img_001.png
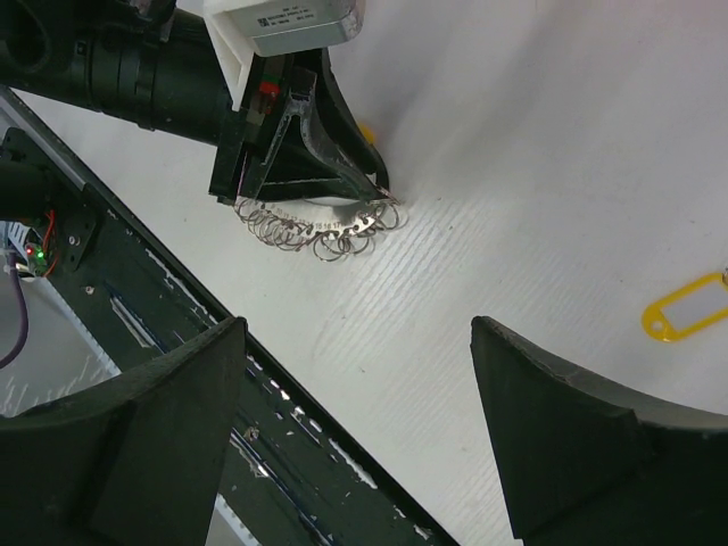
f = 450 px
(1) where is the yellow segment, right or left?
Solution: Right
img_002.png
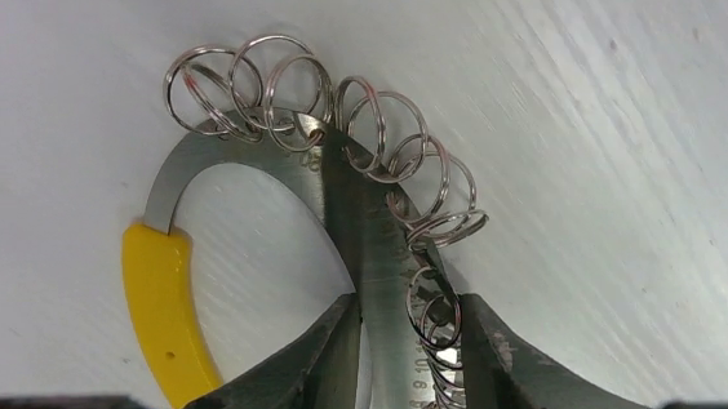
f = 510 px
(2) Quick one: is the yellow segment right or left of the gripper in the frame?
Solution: Left
